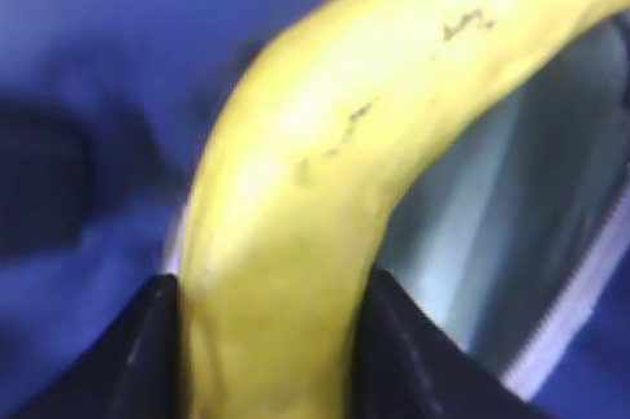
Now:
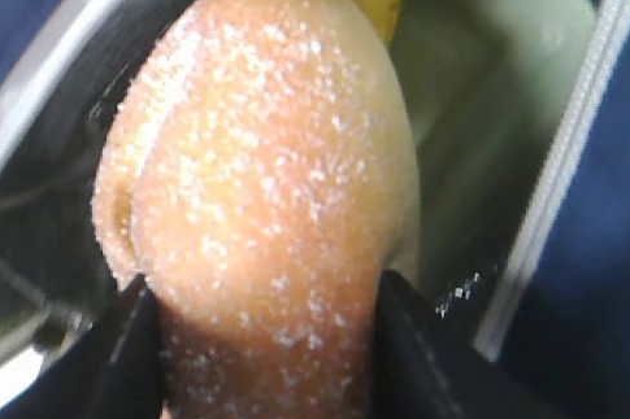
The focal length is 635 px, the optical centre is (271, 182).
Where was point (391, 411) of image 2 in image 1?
on the gripper
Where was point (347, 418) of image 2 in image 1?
moved
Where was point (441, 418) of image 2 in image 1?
on the gripper
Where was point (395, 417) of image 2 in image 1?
on the gripper
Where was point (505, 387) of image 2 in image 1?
on the gripper
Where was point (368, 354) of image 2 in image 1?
on the gripper
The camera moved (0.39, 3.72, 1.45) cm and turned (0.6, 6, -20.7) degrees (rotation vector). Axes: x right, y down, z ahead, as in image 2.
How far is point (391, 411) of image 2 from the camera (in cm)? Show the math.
Same point in image 1: it moves with the camera, so can't triangulate
Depth ≈ 9.8 cm
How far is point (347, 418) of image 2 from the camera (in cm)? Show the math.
Same point in image 1: it moved, so can't triangulate
Depth ≈ 10.3 cm
